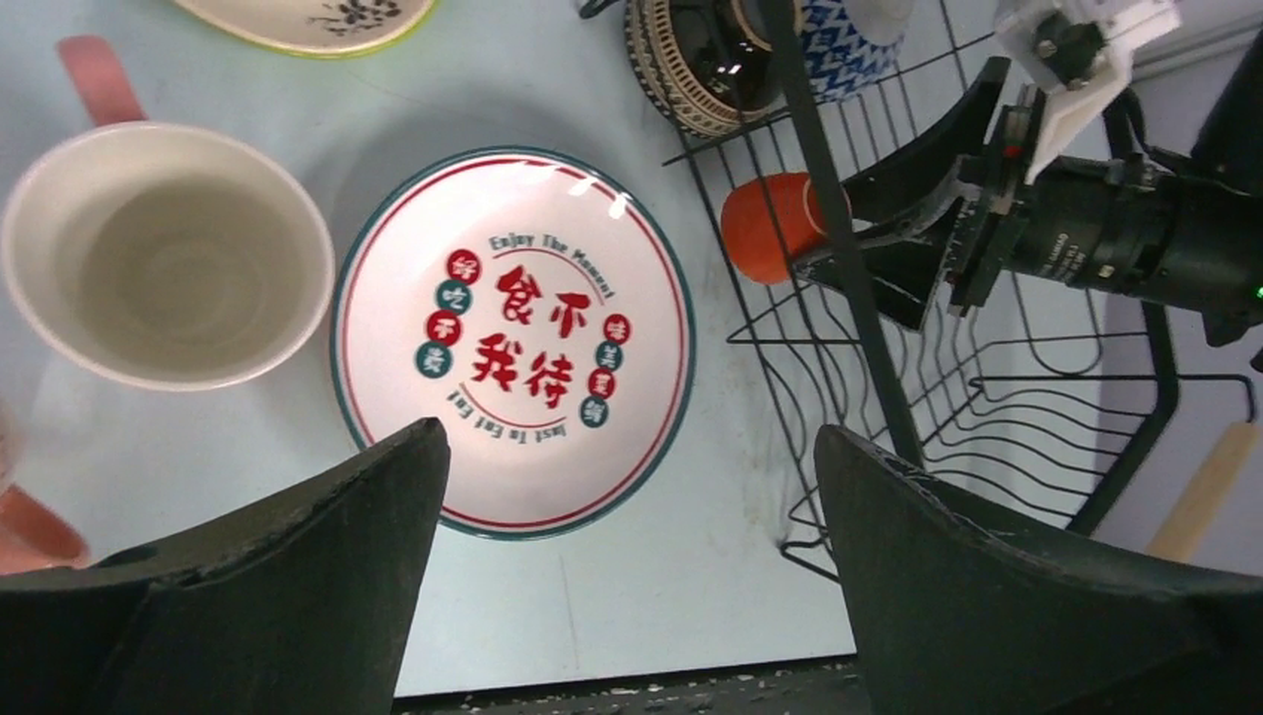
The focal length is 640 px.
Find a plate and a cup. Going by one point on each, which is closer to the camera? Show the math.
Plate: pixel (514, 312), depth: about 33.9 cm
Cup: pixel (169, 246), depth: about 26.2 cm
Comparison: 26.2 < 33.9
Closer: cup
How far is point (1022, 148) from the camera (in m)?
0.265
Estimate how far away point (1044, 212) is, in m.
0.279
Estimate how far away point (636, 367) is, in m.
0.378
